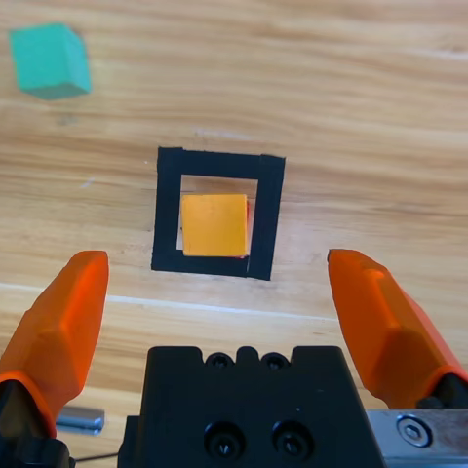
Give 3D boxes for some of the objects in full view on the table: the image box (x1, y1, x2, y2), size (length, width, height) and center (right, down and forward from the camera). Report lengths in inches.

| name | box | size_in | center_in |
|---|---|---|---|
| green cube | [10, 23, 92, 99] | [1.7, 1.7, 1.6] | [-5.2, -4.9, 10.9] |

